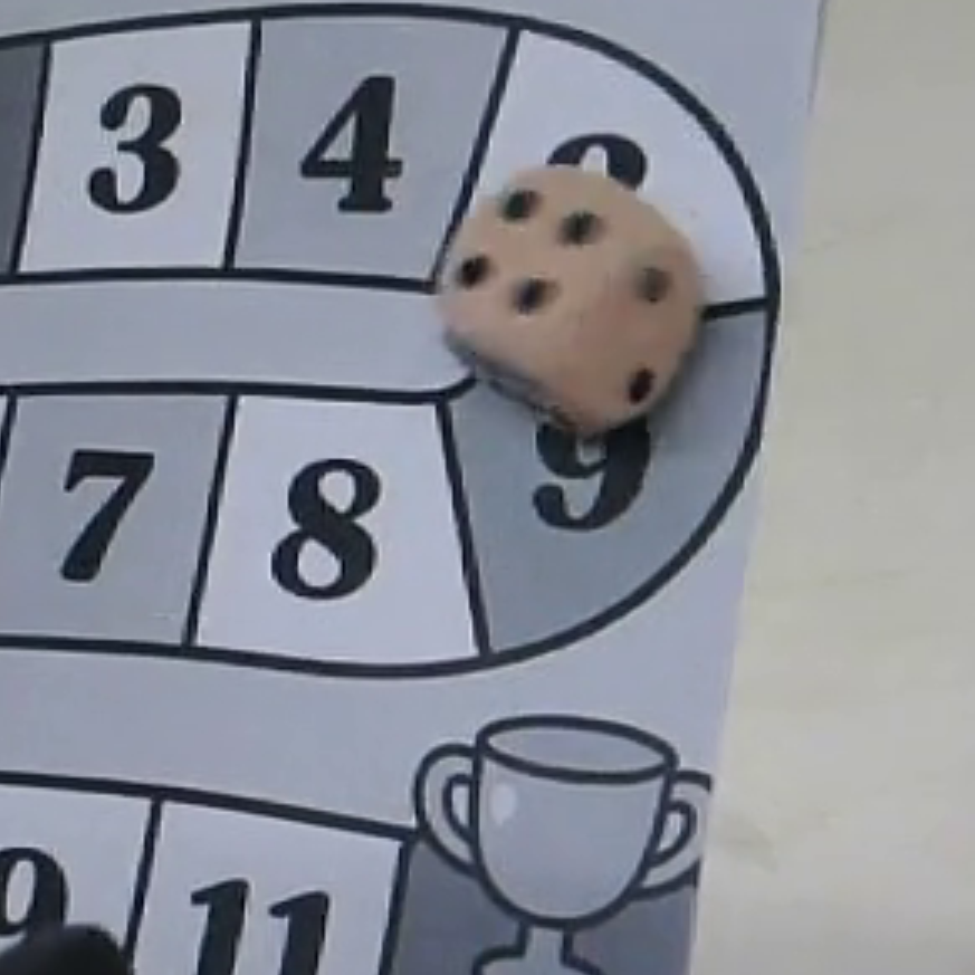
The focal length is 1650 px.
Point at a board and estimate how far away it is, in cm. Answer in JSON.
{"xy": [98, 567], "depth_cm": 28.3}
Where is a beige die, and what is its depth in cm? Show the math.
Position in the image: (567, 289)
Edge pixels: (462, 224), (683, 364)
Size in the image = sqrt((683 - 462)^2 + (364 - 224)^2) = 262 px
Real size: about 3.8 cm
Distance from the camera = focal length * real size / size in the image = 1650 * 3.8 / 262 = 23.9 cm
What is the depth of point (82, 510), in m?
0.286
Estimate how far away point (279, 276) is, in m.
0.282
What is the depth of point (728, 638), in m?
0.245
